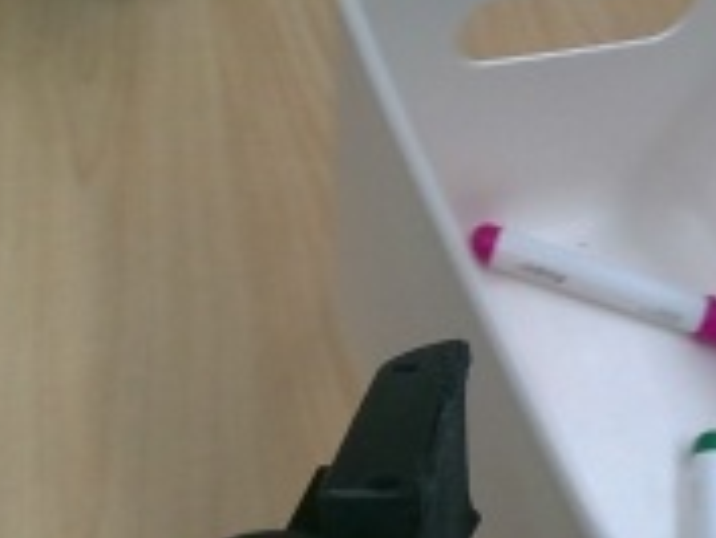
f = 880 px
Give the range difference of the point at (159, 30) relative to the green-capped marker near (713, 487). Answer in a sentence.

The camera's distance to the point at (159, 30) is greater than its distance to the green-capped marker near (713, 487) by 12.1 centimeters.

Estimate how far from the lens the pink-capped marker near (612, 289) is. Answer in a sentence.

The distance from the camera to the pink-capped marker near (612, 289) comes out to 31.3 centimeters.

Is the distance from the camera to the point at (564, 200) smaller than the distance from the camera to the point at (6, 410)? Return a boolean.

False

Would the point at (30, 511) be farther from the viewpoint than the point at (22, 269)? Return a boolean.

False

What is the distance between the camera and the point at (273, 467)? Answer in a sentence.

The camera sees the point at (273, 467) at a depth of 28.4 centimeters.

